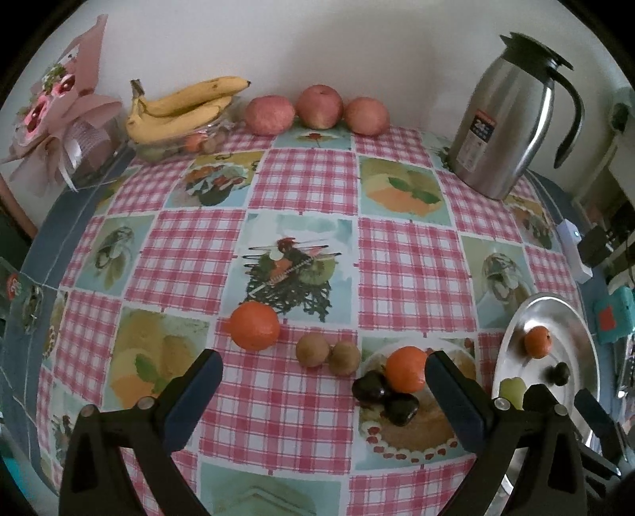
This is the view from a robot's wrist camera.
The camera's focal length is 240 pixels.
- the orange located at (254, 326) how wide
Tell me briefly.
- About 0.038 m.
- Q: distance between the orange located at (254, 326) and the steel kettle located at (503, 128)? Tell me briefly.
- About 0.367 m, straight-line.
- So how far away from us is the steel kettle located at (503, 128) in this picture? Tell me briefly.
- Maybe 0.203 m.
